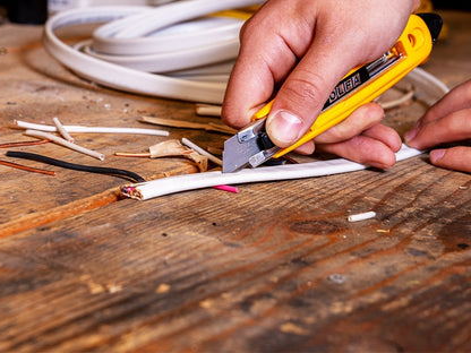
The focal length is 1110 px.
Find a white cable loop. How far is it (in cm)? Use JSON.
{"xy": [172, 45], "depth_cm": 78.0}
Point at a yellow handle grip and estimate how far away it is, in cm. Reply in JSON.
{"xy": [373, 87], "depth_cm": 60.0}
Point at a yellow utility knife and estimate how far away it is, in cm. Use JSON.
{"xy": [340, 96], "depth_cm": 58.9}
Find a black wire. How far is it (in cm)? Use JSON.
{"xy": [78, 166], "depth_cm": 60.2}
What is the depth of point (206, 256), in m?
0.514
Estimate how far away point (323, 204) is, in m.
0.574
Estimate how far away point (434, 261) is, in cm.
51.8
